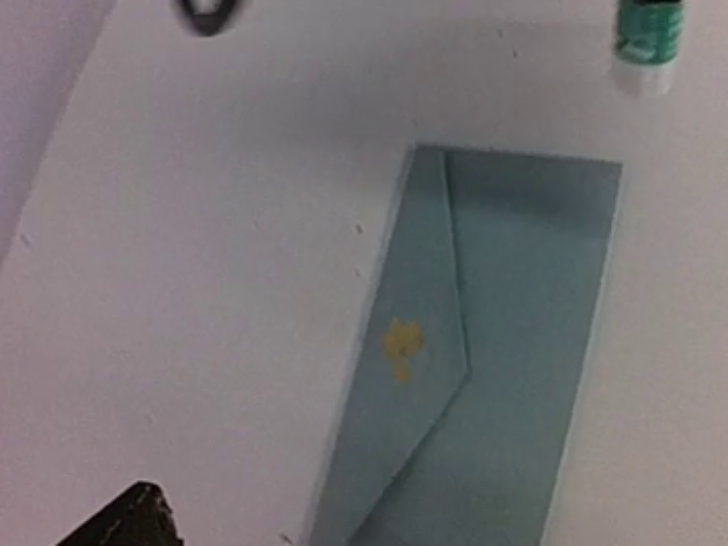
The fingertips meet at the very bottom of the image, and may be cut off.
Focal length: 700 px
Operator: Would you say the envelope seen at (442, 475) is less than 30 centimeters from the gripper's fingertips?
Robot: Yes
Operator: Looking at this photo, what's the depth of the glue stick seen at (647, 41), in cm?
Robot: Approx. 20.4 centimeters
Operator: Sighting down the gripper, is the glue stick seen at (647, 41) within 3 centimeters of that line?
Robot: No
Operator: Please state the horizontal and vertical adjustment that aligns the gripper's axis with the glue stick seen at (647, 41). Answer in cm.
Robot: 5.6 centimeters right, 3.6 centimeters up
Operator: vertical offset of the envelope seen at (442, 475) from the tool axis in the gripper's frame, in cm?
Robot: 15.6 centimeters down
